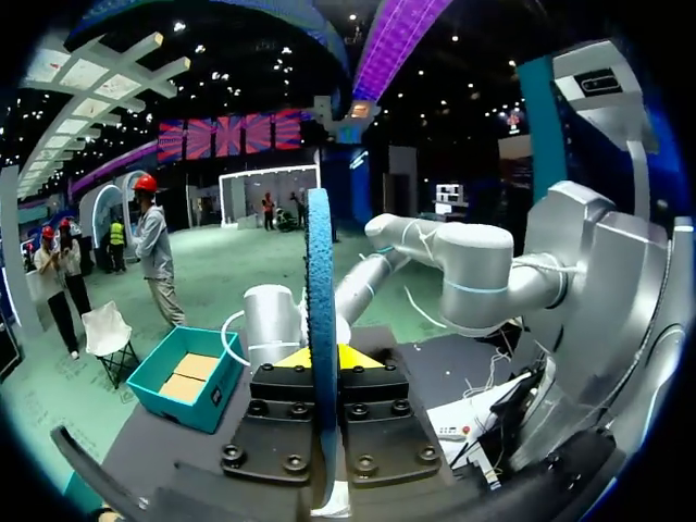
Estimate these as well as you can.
[request] what's the real distance the insole seen at column 321, row 272 to the spot at column 388, row 71
Measure in m.
[reply] 6.16 meters.
[request] what's the real distance the spot at column 313, row 277 to the spot at column 281, row 126
Measure in m.
[reply] 7.43 meters.
[request] what's the real distance the spot at column 152, row 241 to the spot at column 247, row 209
Measure in m.
[reply] 5.63 meters.
[request] what's the real distance the spot at column 289, row 132 to the spot at column 427, row 383
Measure in m.
[reply] 7.03 meters.
[request] The spot at column 247, row 209: how much farther than the insole seen at column 321, row 272? Measure in m.
[reply] 6.90 meters.
[request] Is the spot at column 281, row 126 further back in the scene than the spot at column 313, row 277? Yes or no?
[reply] Yes.
